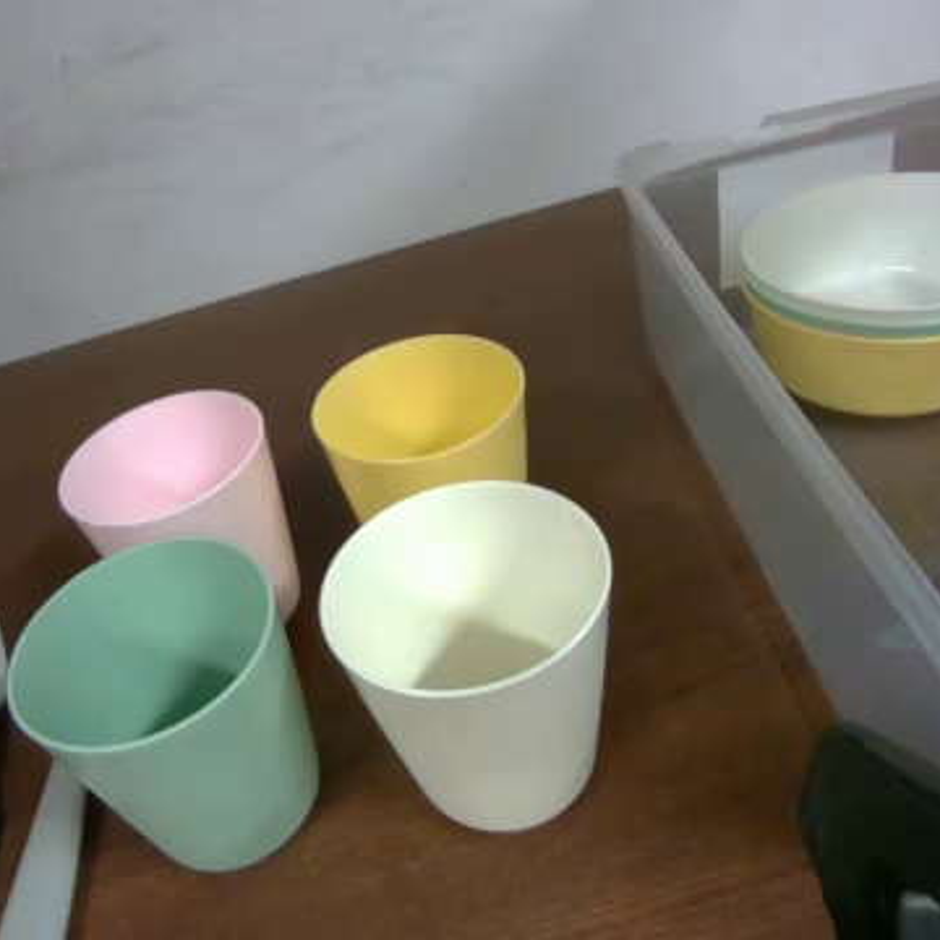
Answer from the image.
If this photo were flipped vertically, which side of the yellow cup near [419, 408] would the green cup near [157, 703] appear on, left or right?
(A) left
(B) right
A
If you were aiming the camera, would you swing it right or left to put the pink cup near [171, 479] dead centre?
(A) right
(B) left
B
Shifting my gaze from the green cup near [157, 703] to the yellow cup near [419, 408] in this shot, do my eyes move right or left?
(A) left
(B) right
B
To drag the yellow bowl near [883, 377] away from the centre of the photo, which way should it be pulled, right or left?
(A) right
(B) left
A
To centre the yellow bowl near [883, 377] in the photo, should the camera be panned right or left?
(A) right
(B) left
A
